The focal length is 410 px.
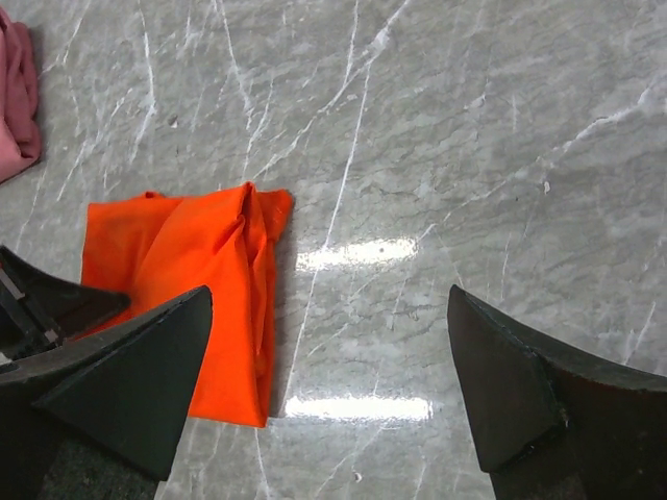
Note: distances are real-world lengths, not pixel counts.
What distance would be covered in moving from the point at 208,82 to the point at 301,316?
259 mm

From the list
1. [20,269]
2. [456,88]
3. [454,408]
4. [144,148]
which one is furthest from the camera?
[144,148]

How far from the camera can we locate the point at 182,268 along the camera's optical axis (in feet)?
1.244

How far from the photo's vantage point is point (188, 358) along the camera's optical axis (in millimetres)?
127

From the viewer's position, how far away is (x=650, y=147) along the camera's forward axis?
26.6cm

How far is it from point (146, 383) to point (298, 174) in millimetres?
285

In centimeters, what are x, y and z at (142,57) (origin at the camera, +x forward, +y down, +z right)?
(46.2, -21.7, -22.7)

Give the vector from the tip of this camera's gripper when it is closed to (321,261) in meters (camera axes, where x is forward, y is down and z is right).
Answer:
(0.202, -0.006, -0.012)

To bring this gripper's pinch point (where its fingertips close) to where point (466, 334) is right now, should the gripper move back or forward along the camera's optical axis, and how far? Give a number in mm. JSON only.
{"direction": "back", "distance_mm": 24}

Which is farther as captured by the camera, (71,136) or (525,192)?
(71,136)

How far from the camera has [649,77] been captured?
270 millimetres

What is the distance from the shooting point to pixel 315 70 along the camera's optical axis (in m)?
0.372

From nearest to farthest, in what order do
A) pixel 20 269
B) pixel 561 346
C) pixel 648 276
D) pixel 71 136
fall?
pixel 561 346, pixel 648 276, pixel 20 269, pixel 71 136

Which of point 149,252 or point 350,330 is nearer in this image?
point 350,330

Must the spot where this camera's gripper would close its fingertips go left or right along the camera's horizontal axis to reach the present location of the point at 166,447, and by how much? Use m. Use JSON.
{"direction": "left", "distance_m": 0.043}

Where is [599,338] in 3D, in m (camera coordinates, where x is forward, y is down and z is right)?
(0.267, 0.059, 0.170)

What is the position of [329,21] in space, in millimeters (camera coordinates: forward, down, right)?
(370, -206, -11)

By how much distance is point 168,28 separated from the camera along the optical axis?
0.451 metres

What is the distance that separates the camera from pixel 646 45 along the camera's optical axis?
273 millimetres

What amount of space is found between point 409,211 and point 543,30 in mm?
165

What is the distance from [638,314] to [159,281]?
391 millimetres

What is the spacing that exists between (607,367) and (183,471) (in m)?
0.415

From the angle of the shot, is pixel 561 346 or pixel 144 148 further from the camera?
pixel 144 148

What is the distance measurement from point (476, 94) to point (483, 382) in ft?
0.865

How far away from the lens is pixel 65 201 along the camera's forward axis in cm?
49.2

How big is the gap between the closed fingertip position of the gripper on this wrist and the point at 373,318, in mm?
186

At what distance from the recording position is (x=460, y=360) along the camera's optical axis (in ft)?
0.434
